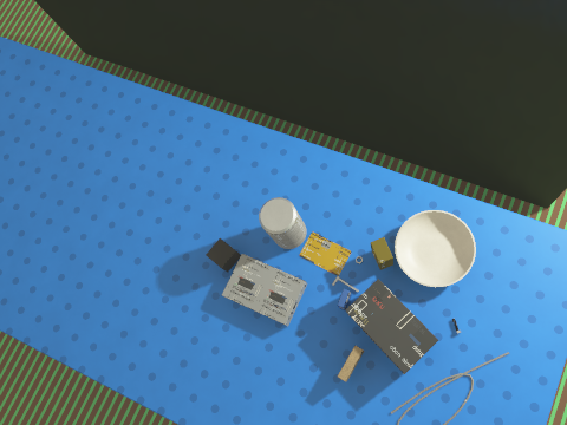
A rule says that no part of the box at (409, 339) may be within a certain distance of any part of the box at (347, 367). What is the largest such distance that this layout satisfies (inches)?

1

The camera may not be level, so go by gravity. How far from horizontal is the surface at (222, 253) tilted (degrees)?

1

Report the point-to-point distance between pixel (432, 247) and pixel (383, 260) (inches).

4

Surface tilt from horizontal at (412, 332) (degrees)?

0

